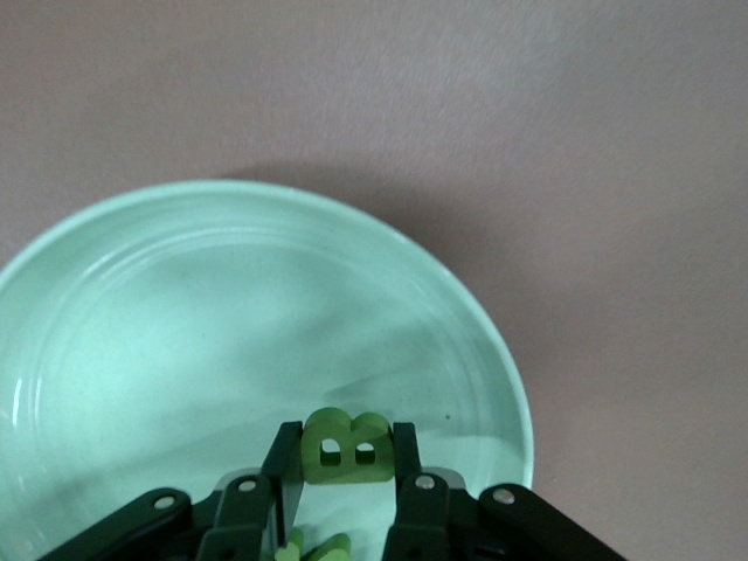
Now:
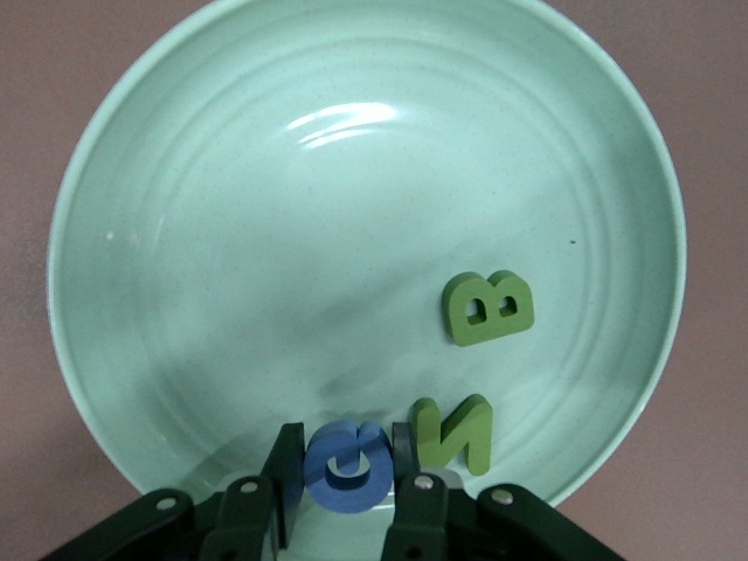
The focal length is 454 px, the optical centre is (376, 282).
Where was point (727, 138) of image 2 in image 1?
[614, 345]
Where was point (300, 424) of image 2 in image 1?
on the gripper
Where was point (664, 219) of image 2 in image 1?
[516, 427]
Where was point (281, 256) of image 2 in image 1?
[169, 385]
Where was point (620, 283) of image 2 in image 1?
[481, 468]
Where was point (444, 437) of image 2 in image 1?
out of view
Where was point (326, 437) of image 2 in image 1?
moved
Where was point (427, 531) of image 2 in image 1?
on the gripper
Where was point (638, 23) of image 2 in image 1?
[529, 232]
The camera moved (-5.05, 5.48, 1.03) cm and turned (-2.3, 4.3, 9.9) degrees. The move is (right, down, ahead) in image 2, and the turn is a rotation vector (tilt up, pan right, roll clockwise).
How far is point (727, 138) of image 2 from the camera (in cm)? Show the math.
Match in image 1: (614, 345)
Lens distortion: small
Corrected for the turn = (614, 345) rotated by (2.3, -4.3, -9.9) degrees = (577, 287)
Parallax in x = 577 - 727 = -150 px
Pixels from centre = 577 - 376 = 201 px
Depth = (focal length * move right - pixels from centre * move ahead) / parallax = (454 * (-5.05) - 201 * 1.03) / (-150) = (-2292.7 - 207.03) / (-150) = -2499.73 / (-150) = 16.7 cm
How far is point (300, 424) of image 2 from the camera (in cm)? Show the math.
Match in image 1: it moves with the camera, so can't triangulate
Estimated depth ~ 15.6 cm
